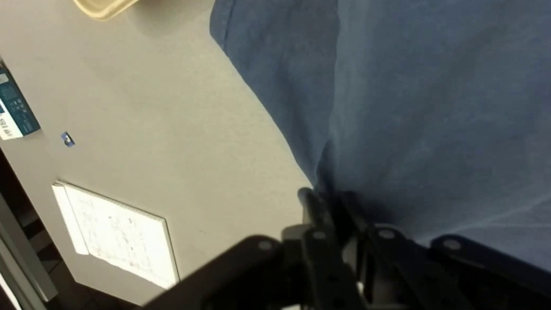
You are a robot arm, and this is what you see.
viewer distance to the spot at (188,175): 16 inches
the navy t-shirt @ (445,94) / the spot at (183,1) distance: 9 inches
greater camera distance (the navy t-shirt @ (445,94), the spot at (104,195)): The spot at (104,195)
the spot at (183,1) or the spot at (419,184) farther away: The spot at (183,1)
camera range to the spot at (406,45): 6 inches
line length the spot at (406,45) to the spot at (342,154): 2 inches
